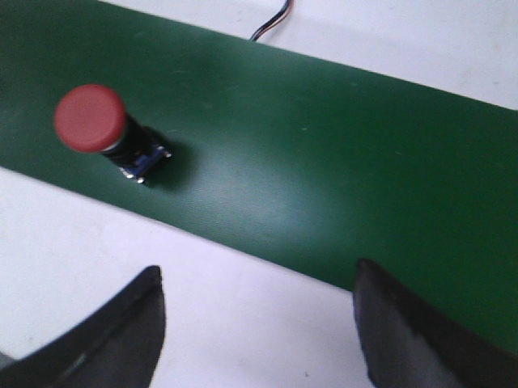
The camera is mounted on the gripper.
the red button @ (91, 113) width estimate: 3.5 centimetres
distance camera to the green conveyor belt @ (313, 165): 27.1 centimetres
